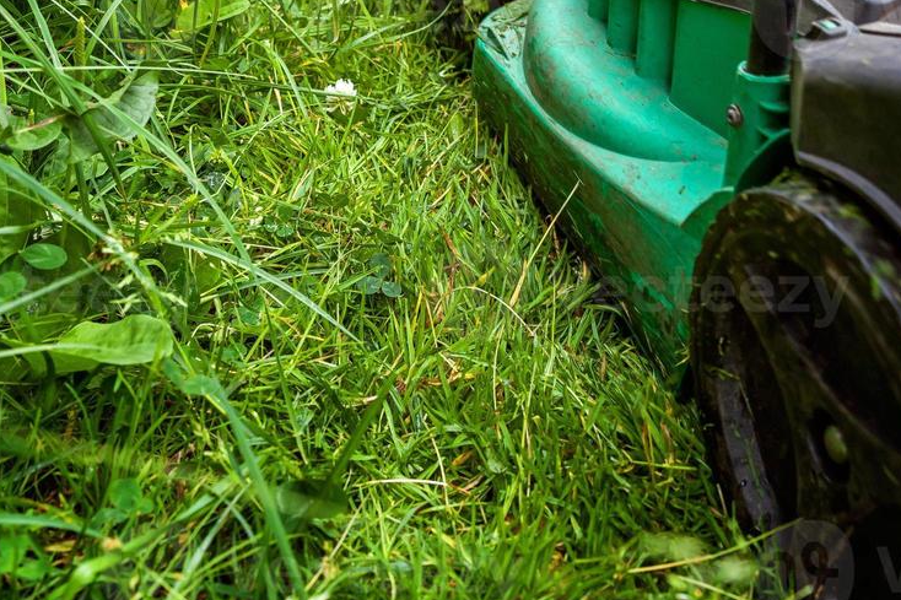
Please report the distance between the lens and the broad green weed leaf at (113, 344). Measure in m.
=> 0.894 m from the camera.
